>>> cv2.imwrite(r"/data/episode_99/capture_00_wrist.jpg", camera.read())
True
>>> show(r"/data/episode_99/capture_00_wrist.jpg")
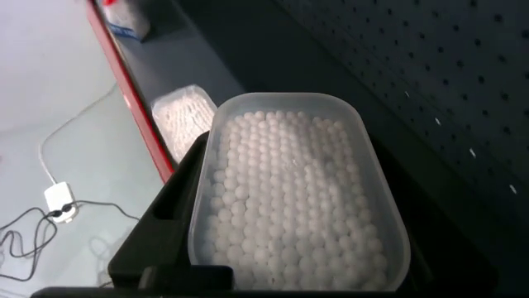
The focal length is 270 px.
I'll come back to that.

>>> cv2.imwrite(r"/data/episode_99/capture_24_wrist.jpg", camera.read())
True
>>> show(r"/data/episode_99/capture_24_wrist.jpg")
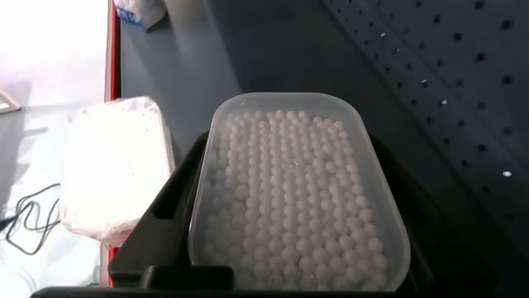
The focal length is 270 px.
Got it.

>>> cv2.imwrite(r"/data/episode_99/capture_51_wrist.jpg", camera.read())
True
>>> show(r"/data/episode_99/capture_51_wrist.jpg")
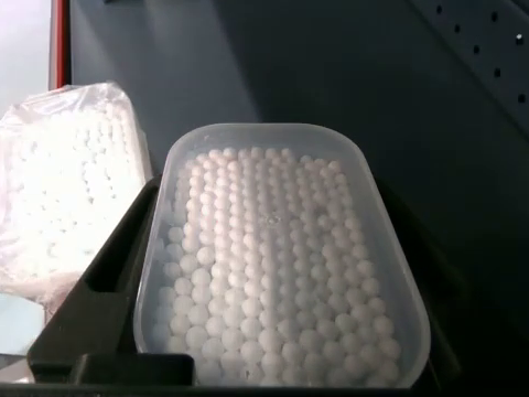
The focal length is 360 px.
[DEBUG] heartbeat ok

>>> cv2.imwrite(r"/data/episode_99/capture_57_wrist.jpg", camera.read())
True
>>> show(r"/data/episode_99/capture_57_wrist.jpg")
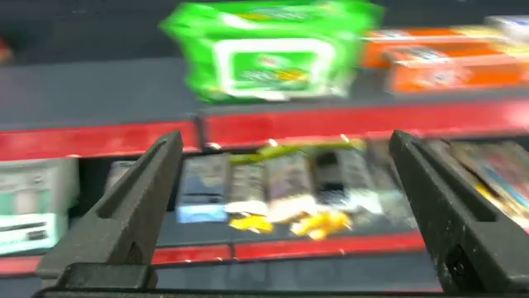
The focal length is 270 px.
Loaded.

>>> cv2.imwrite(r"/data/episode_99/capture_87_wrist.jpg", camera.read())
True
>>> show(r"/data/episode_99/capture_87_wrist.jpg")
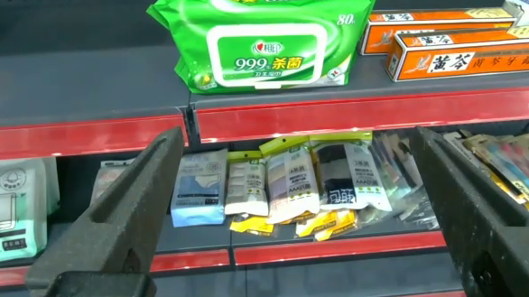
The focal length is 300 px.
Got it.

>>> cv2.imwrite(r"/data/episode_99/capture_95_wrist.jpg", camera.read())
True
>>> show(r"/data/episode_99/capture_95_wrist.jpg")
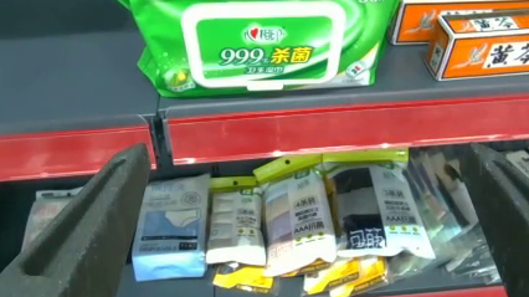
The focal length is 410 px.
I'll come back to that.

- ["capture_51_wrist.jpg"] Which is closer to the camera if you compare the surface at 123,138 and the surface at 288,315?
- The surface at 288,315 is closest.
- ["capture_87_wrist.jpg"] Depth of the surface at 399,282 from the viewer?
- Roughly 746 millimeters from the viewpoint.
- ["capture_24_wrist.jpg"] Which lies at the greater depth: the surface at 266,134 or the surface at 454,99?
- The surface at 454,99 is more distant.
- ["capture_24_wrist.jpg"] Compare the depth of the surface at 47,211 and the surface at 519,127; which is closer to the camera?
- The surface at 519,127 is nearer the lens.
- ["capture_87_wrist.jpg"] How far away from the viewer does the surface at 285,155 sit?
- Roughly 750 millimeters from the viewpoint.
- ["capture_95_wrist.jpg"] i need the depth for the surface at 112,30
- The depth is 438 millimeters.
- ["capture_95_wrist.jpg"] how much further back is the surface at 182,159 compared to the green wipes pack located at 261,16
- The surface at 182,159 sits 60 millimeters further back.
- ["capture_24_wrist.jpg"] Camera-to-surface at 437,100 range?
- It's 244 millimeters away.
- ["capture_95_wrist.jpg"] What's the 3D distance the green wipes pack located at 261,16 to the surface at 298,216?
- It's about 458 millimeters.
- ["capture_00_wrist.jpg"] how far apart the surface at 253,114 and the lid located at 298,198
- Around 42 millimeters, point to point.
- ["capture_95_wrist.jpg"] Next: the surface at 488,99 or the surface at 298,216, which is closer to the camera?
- The surface at 488,99 is nearer.
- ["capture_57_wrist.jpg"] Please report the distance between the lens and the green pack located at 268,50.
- 276 millimeters from the camera.
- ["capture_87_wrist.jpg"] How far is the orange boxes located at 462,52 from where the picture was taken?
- About 339 millimeters.
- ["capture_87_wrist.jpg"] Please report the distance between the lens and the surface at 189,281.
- Roughly 759 millimeters.
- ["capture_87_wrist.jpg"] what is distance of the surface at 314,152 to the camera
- It's 739 millimeters away.
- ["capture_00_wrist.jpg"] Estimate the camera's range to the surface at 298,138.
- 109 millimeters, roughly.
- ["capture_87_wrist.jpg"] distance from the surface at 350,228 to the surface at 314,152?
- Estimated: 199 millimeters.
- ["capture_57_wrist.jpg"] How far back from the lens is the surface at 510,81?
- It's 355 millimeters away.
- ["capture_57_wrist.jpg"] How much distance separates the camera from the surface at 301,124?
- I'd estimate 337 millimeters.
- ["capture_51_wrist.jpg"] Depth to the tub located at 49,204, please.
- I'd estimate 132 millimeters.
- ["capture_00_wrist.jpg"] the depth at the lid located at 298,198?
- Close to 93 millimeters.
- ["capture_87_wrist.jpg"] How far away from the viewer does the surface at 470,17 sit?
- It's roughly 371 millimeters from the lens.
